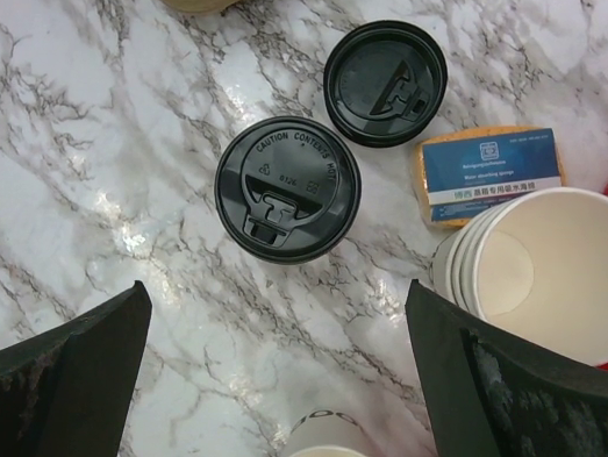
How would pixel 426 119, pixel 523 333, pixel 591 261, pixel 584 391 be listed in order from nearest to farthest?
pixel 584 391 → pixel 591 261 → pixel 523 333 → pixel 426 119

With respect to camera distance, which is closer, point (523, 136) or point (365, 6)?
point (523, 136)

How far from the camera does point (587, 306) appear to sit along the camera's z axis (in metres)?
0.26

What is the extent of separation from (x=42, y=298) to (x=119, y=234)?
0.09m

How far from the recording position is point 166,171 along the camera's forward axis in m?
0.40

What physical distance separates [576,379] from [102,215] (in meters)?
0.39

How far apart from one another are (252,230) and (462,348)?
0.594ft

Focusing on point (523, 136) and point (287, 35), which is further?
point (287, 35)

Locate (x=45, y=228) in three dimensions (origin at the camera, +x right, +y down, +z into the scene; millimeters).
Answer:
(-230, 0, 399)

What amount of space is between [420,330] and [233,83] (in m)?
0.32

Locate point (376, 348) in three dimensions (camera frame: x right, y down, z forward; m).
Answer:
(0.060, 0.100, 0.381)

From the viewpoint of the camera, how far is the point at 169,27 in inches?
15.84

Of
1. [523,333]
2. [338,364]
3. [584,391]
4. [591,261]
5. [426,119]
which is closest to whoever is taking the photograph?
[584,391]

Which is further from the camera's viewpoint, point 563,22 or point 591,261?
point 563,22

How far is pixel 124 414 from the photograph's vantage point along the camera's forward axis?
0.13 m

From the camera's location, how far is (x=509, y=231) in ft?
1.06

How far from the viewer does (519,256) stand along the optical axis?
12.99 inches

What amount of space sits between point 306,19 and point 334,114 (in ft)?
0.33

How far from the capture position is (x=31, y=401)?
82 millimetres

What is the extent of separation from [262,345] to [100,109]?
0.825ft

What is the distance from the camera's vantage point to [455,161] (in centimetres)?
35.3

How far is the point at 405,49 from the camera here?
0.36 metres

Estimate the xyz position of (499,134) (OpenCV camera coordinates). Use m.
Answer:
(0.149, -0.072, 0.352)
